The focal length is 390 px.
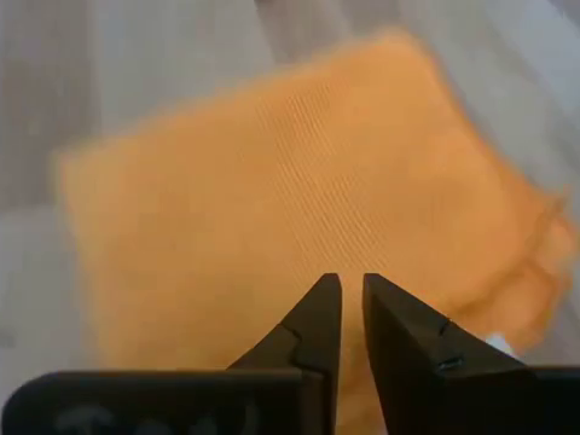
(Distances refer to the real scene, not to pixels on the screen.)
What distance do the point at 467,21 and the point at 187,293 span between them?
0.205 meters

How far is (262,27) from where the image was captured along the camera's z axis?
206 mm

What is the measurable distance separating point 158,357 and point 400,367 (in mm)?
86

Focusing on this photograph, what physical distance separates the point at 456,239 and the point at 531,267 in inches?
1.15

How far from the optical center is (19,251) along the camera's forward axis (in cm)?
14.8

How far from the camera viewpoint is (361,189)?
0.502 ft

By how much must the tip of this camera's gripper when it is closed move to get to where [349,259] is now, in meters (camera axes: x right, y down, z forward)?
(0.004, -0.004, 0.032)

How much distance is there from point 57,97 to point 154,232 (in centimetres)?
8.7

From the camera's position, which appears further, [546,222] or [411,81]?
[411,81]

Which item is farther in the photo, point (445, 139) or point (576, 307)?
point (445, 139)

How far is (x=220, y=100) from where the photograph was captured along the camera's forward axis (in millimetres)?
178

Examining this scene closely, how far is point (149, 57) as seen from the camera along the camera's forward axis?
194mm

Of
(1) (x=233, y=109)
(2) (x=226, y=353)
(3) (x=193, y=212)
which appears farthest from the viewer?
(1) (x=233, y=109)

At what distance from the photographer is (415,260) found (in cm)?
13.9

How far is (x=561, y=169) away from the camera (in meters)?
0.168

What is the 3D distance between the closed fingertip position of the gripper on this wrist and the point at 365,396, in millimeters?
35

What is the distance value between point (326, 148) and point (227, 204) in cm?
4.7

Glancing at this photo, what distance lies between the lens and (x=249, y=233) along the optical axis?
0.475ft

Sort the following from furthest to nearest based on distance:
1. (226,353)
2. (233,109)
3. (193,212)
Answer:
1. (233,109)
2. (193,212)
3. (226,353)

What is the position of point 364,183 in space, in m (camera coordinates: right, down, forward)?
(0.030, -0.014, 0.155)

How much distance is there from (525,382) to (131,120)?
0.177m

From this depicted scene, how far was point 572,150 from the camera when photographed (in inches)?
6.81

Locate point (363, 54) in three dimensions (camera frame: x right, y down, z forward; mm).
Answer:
(36, -80, 192)

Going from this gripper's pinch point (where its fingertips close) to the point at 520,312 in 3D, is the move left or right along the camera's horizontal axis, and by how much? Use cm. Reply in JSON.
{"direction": "right", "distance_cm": 6.3}

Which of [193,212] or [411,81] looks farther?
[411,81]

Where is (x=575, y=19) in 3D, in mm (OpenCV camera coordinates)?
(165, -114, 215)

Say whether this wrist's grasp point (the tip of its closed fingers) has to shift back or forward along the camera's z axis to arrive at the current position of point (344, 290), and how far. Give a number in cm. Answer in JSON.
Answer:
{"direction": "forward", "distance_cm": 2.6}
